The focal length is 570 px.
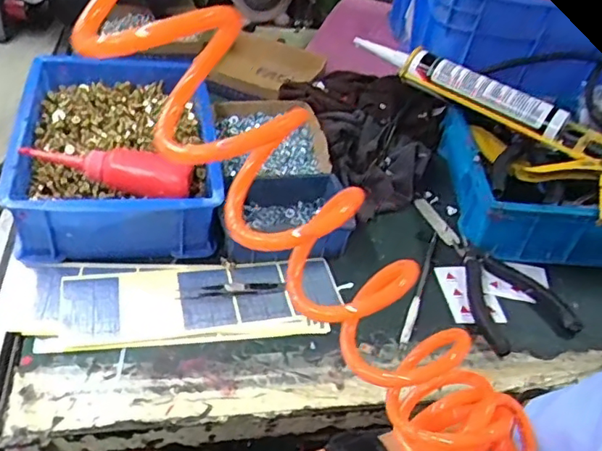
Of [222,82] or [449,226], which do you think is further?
[222,82]

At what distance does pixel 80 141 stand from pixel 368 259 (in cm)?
35.7

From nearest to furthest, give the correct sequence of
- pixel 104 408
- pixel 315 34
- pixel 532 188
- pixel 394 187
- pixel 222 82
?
pixel 104 408
pixel 532 188
pixel 394 187
pixel 222 82
pixel 315 34

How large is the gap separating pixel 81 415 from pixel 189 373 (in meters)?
0.094

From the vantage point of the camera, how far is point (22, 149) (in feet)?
1.869

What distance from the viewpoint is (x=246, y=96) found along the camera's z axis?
0.857 metres

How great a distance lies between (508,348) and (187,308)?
0.324 m

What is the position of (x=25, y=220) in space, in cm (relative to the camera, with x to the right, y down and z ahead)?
(-26.0, -0.4, 53.5)

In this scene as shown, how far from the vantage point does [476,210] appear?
65.7cm

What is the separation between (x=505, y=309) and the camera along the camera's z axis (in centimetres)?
61.0

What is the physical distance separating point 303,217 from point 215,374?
0.237m

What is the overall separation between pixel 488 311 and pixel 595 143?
9.79 inches

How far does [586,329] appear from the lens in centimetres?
59.5

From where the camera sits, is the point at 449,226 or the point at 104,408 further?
the point at 449,226

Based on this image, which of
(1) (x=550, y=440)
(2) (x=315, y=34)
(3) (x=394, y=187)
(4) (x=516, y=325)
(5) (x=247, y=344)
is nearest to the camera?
(1) (x=550, y=440)

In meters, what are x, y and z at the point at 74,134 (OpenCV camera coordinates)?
(-0.264, -0.106, 0.659)

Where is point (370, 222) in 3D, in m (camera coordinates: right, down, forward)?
(0.085, -0.004, 0.686)

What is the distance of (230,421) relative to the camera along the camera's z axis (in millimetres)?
482

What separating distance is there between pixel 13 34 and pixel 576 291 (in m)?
0.938

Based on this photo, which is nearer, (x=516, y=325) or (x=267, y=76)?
(x=516, y=325)

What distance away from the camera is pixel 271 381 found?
1.686 feet

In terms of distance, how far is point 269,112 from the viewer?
791 millimetres

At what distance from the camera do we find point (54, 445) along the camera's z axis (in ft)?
1.498
